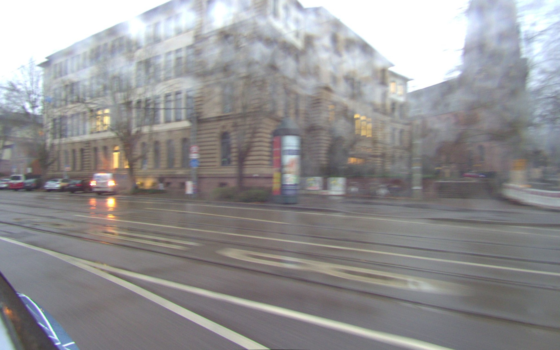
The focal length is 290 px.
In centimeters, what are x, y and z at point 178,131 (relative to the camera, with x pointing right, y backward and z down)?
(-1014, -3027, -428)

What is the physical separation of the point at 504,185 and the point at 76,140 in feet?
159

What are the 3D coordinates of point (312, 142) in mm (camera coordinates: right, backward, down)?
(4052, -31979, -3404)

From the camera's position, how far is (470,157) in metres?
79.5

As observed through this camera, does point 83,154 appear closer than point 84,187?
No

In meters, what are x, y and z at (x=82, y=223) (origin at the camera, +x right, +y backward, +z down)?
(-6.27, -9.43, 1.57)

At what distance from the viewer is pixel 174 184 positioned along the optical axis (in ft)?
98.7

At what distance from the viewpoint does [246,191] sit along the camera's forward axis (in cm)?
1813

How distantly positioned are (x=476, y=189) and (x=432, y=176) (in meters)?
5.45

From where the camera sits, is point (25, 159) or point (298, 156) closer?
point (298, 156)

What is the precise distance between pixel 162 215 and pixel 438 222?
33.1ft

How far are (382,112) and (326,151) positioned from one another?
22.3 m

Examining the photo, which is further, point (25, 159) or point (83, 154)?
point (25, 159)

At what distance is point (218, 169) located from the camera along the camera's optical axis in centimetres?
2695

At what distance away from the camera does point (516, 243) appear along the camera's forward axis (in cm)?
1874

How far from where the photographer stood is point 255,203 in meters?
17.2

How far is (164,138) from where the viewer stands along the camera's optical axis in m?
31.3

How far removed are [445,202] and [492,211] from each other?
3.92 meters

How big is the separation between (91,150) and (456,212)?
41.8 metres

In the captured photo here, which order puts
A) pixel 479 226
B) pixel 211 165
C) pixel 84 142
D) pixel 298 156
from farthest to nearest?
pixel 84 142 → pixel 211 165 → pixel 298 156 → pixel 479 226

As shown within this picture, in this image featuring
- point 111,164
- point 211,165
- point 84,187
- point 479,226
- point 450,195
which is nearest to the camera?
point 479,226

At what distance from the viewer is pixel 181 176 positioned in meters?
29.5

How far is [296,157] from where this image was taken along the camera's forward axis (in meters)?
17.3
